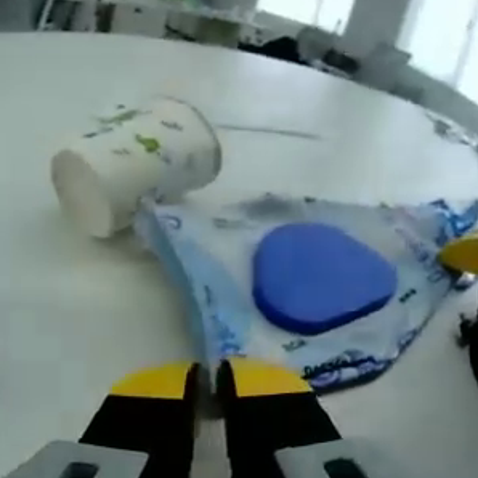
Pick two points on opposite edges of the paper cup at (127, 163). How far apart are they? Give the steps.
Actual size ≈ 9.5 cm
Edges: (60, 199), (205, 122)
Apparent size = √((205 - 60)² + (199 - 122)²) = 164 px
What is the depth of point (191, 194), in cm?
24.2
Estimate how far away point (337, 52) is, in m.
2.296
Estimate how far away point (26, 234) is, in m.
0.176
